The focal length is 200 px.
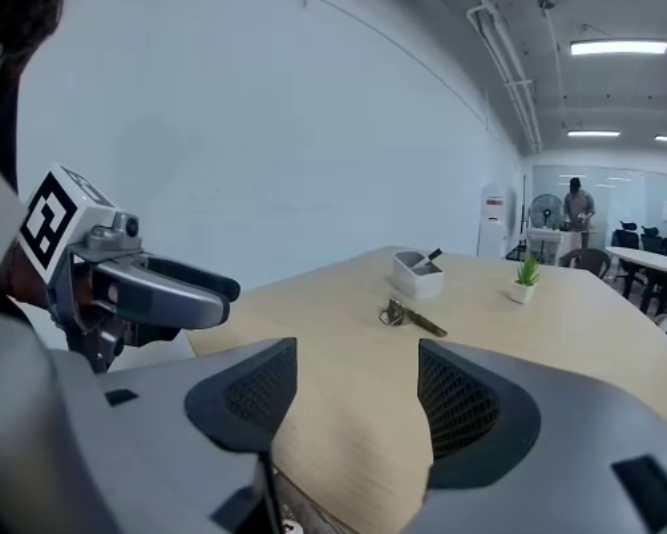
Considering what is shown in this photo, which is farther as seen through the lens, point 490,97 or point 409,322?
point 490,97

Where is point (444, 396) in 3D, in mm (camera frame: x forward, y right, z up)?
(70, 44, -56)

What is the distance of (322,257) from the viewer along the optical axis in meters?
0.935

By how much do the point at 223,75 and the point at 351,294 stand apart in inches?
35.63

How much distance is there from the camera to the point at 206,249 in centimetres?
66.6

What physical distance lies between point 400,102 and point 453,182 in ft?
3.038

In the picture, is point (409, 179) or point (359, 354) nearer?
point (359, 354)

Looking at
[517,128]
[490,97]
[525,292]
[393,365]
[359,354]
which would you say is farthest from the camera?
[517,128]

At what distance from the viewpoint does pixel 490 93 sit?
191.5 centimetres

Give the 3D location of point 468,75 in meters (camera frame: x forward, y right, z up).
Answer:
(1.451, 1.616, 2.337)

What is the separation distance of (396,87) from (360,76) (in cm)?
32.5

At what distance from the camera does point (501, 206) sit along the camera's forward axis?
189.3cm

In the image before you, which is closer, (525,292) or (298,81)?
(525,292)

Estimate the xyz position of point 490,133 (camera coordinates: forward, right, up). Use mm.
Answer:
(2016, 2306, 1935)

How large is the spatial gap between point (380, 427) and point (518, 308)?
1.369 ft

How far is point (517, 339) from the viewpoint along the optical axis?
264 millimetres

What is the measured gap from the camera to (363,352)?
0.993 ft

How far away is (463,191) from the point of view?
1.684 meters

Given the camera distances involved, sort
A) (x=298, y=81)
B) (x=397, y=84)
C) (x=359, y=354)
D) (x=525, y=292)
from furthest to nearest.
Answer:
(x=397, y=84)
(x=298, y=81)
(x=525, y=292)
(x=359, y=354)

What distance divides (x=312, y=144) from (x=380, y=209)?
518 mm

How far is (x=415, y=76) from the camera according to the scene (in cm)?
101.0

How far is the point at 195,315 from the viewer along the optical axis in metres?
0.124

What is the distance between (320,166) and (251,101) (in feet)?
1.298
